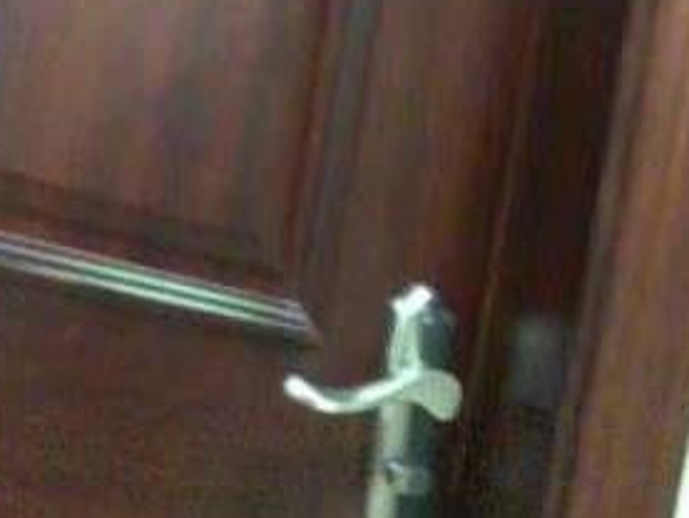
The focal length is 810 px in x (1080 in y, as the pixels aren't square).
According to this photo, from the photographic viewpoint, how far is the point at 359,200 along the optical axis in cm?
56.4

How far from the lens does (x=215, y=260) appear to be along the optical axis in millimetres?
534

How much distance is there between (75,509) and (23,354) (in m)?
0.084

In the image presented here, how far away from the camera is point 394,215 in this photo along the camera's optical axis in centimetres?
57.4

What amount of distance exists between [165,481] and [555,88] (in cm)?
32.1

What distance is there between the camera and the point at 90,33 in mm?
496

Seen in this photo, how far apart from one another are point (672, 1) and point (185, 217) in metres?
0.303

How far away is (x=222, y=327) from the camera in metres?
0.536

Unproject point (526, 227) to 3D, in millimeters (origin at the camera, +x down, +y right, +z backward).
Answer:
(-15, 118, -571)

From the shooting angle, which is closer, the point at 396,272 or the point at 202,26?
the point at 202,26

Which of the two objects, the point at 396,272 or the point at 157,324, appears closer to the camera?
the point at 157,324

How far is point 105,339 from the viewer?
51.0cm

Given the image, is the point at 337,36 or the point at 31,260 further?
the point at 337,36

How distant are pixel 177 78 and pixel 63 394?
0.553 feet

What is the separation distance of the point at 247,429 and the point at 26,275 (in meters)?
0.165

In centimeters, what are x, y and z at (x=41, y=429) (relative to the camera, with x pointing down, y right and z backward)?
(8.1, -19.4, -50.0)

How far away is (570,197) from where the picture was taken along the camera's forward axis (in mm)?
543

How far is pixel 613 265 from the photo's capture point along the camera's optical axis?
0.511 m

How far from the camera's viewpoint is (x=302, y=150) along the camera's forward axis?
0.549m

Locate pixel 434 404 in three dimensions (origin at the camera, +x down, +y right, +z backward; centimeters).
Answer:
(7.1, 5.6, -54.5)

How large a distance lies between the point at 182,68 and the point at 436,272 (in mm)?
205
